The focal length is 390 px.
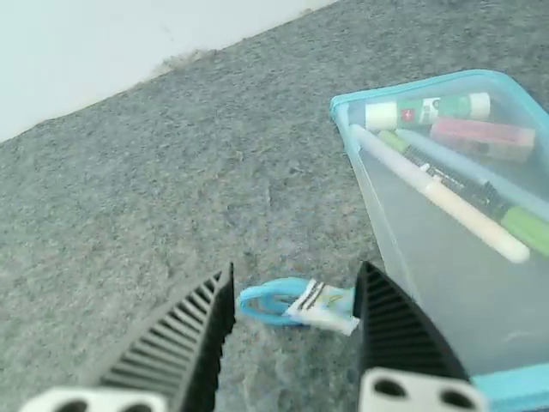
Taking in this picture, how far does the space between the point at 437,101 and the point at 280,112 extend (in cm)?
10.9

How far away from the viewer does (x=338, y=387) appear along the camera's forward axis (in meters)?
0.179

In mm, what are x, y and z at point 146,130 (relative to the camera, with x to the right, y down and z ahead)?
(-103, -63, 314)

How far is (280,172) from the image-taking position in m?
0.256

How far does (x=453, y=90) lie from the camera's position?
26.1cm

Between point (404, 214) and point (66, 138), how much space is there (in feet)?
0.924

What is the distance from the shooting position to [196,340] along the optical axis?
0.300ft

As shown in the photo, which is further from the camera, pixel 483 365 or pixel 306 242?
pixel 306 242

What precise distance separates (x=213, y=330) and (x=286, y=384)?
10.2 cm

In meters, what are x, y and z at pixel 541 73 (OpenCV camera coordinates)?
(0.172, -0.086, 0.248)

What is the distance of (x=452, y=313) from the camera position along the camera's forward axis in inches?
7.24

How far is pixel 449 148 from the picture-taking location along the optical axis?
23.6 cm

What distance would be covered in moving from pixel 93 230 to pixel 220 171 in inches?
3.73

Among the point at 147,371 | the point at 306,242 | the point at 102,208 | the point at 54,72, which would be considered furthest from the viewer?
the point at 54,72

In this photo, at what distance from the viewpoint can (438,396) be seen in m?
0.071

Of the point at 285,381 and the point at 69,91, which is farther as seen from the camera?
the point at 69,91

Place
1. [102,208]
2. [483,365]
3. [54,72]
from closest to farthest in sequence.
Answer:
[483,365] → [102,208] → [54,72]

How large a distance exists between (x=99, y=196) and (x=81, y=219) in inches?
0.79

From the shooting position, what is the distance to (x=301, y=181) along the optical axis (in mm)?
248

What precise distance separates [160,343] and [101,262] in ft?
0.589

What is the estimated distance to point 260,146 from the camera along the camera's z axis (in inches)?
10.78

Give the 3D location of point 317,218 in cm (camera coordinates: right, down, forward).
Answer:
(2.6, 0.6, 22.9)
